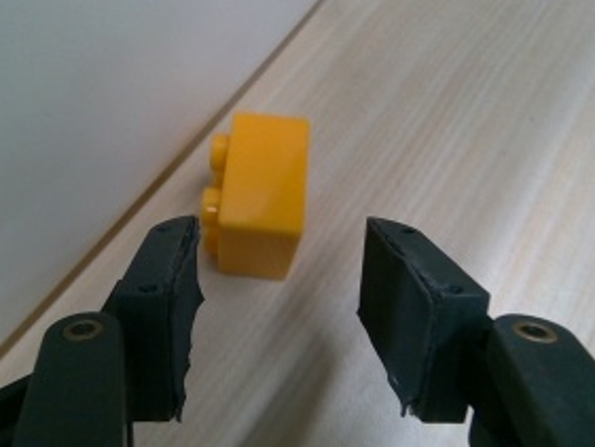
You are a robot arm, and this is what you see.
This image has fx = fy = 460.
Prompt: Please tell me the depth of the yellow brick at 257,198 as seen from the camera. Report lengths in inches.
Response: 3.5 inches

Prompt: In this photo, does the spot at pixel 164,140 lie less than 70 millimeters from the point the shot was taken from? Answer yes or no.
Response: no

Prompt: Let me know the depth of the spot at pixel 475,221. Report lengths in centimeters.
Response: 14.6 centimeters

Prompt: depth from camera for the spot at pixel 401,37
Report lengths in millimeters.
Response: 178 millimeters

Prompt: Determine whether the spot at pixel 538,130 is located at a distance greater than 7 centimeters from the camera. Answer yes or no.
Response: yes

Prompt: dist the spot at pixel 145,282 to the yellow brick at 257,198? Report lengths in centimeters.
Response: 2.7 centimeters

